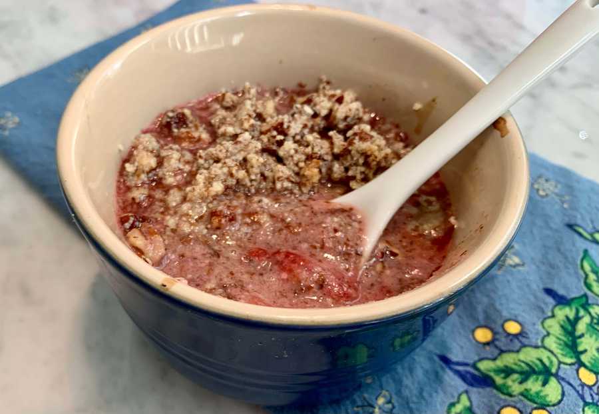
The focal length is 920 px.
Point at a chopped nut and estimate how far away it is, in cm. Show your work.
Position in the image: (147, 243)
Opposite edges: (134, 229), (161, 259)
Apparent size = √((161 − 134)² + (259 − 229)²) = 40 px
Physical size ≈ 1.0 cm
Distance from the camera = focal length × physical size ÷ apparent size = 920 × 1.0 ÷ 40 = 23.0 cm
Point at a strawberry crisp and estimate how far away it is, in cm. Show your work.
Position in the image: (276, 198)
Opposite edges: (119, 171), (452, 230)
Apparent size = √((452 − 119)² + (230 − 171)²) = 338 px
Physical size ≈ 9.1 cm
Distance from the camera = focal length × physical size ÷ apparent size = 920 × 9.1 ÷ 338 = 24.8 cm
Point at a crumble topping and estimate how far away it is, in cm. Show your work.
Position in the image: (256, 149)
Opposite edges: (122, 171), (396, 125)
Apparent size = √((396 − 122)² + (171 − 125)²) = 278 px
Physical size ≈ 7.8 cm
Distance from the camera = focal length × physical size ÷ apparent size = 920 × 7.8 ÷ 278 = 25.8 cm
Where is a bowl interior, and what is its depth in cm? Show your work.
Position in the image: (291, 63)
Opposite edges: (78, 89), (524, 159)
Apparent size = √((524 − 78)² + (159 − 89)²) = 451 px
Physical size ≈ 12.8 cm
Distance from the camera = focal length × physical size ÷ apparent size = 920 × 12.8 ÷ 451 = 26.1 cm
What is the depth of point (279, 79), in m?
0.285
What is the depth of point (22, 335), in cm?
25.9
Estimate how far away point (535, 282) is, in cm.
27.6
